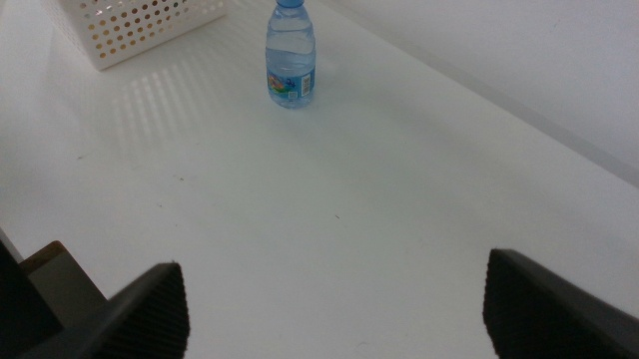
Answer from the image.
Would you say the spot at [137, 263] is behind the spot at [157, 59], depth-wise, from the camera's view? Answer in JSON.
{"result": false}
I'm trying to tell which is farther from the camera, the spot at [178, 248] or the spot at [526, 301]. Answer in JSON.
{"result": "spot at [178, 248]"}
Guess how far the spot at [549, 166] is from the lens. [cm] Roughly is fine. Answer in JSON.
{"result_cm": 59}
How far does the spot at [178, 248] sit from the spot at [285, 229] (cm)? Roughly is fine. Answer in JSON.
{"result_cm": 12}
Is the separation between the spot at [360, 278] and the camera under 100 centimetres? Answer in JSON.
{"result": true}
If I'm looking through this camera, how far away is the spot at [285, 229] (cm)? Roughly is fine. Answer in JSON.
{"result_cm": 51}
